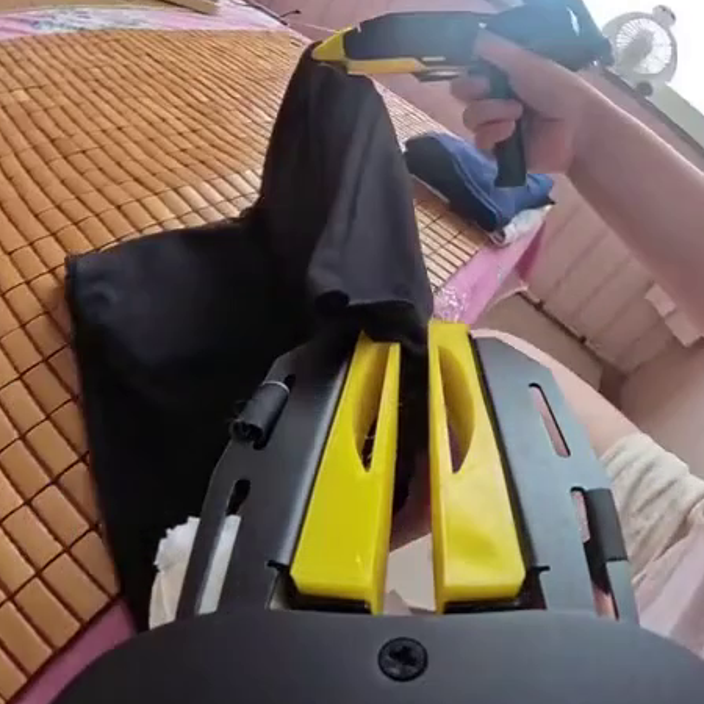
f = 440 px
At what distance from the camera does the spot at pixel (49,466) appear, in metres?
0.256
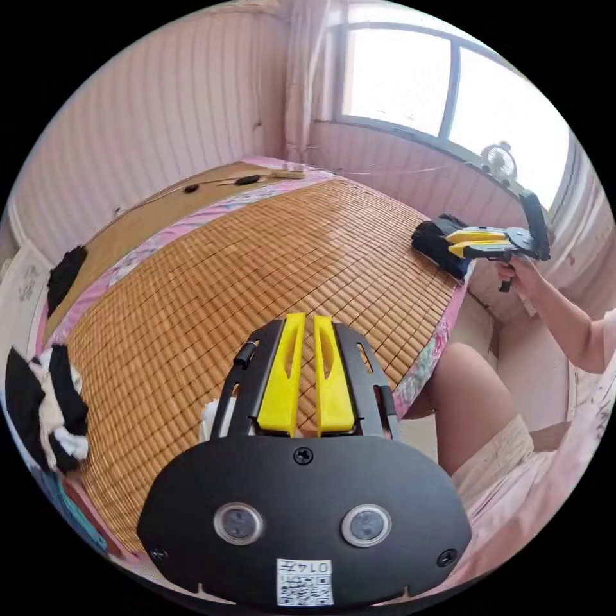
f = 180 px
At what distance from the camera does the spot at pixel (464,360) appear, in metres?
0.323
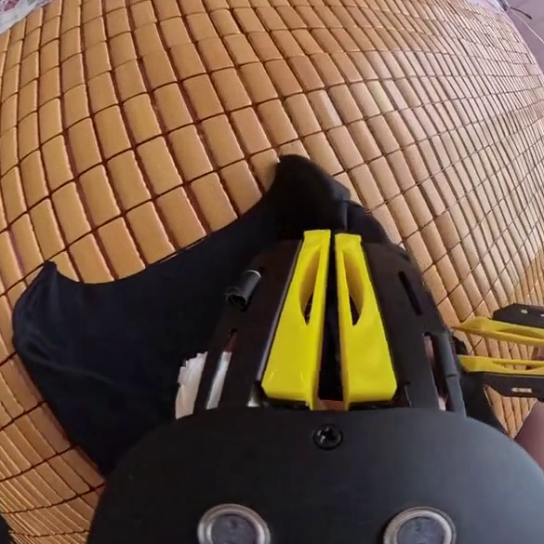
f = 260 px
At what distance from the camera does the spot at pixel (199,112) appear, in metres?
0.165
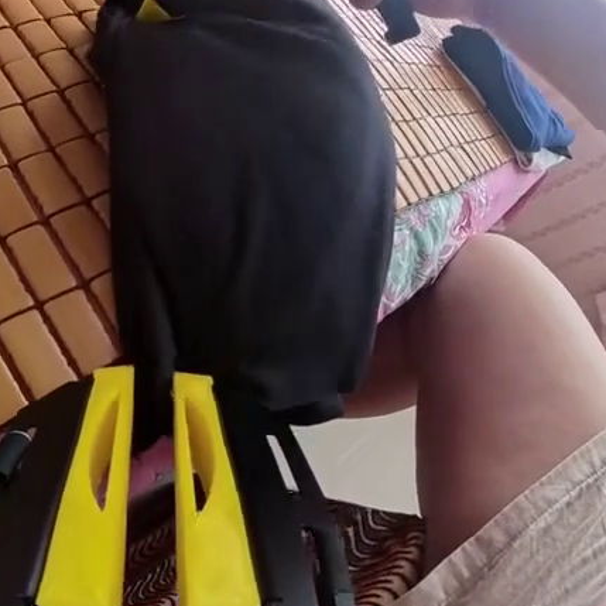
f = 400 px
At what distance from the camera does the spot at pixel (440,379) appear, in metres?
0.358
